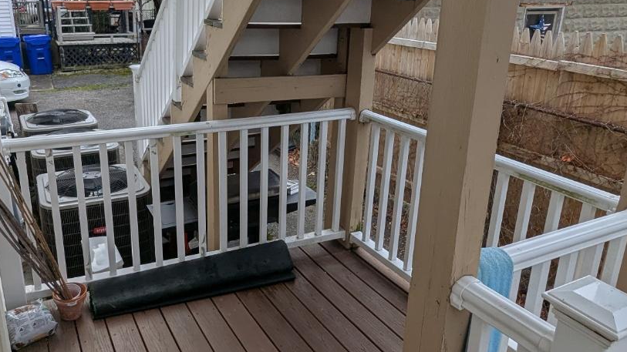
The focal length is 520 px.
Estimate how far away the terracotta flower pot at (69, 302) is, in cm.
246.1
